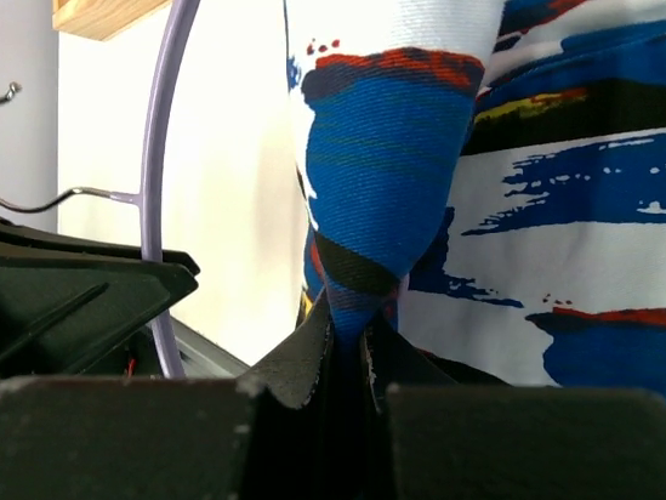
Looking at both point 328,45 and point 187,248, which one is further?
point 187,248

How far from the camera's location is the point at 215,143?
39.4cm

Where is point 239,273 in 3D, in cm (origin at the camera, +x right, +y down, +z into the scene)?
(-7.3, 1.8, 37.9)

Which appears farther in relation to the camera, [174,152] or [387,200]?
[174,152]

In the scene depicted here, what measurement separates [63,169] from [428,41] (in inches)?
28.23

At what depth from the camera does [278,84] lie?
33.0 cm

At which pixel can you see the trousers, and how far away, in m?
(385, 134), 0.102 m

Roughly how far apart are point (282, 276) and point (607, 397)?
31.2 cm

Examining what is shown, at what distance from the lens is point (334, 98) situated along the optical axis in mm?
107

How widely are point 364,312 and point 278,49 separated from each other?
0.903 feet

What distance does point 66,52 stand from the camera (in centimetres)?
65.6

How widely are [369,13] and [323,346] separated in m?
0.072

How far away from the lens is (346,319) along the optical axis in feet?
0.341

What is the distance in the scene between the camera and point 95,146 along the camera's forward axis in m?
0.593

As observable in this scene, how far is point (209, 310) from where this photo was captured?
0.417 meters

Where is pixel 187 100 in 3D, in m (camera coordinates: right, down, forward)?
(-0.129, -0.133, 0.423)

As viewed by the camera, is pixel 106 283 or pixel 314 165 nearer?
pixel 314 165

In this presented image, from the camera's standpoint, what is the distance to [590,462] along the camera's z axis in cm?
3.1
